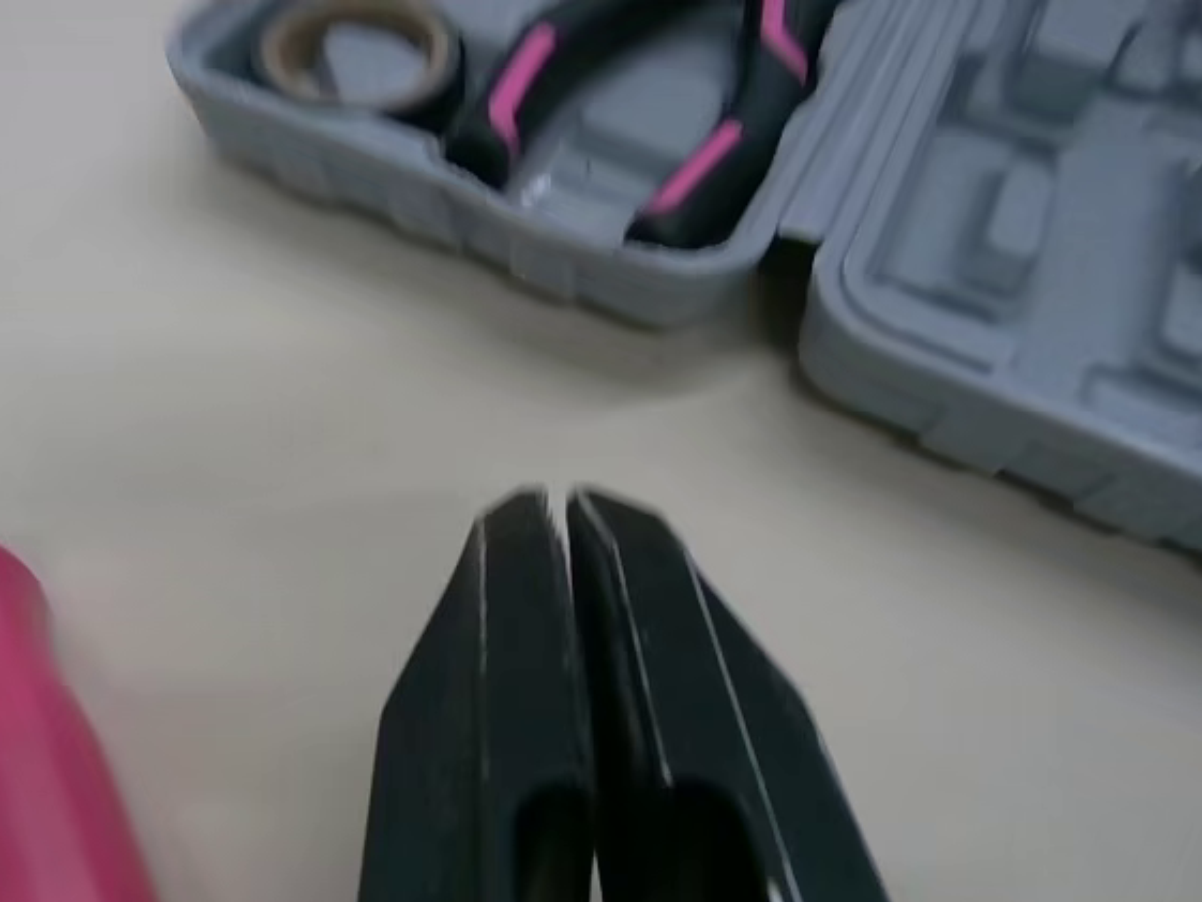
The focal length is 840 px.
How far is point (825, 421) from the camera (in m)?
0.150
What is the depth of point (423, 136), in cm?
16.8
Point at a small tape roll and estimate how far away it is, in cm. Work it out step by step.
Location: (294, 37)
Edges: (262, 32), (463, 72)
Size in the image = sqrt((463 - 262)^2 + (72 - 32)^2) = 205 px
Real size: about 4.4 cm
Depth = focal length * real size / size in the image = 840 * 4.4 / 205 = 18.0 cm
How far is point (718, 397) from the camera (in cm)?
15.2
